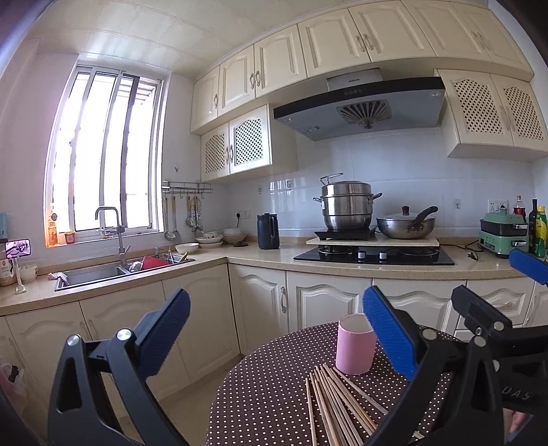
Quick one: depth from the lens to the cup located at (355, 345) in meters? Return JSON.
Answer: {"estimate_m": 0.329}
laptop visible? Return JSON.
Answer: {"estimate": false}
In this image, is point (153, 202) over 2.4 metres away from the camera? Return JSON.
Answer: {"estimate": false}
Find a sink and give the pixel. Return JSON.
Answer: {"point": [113, 271]}
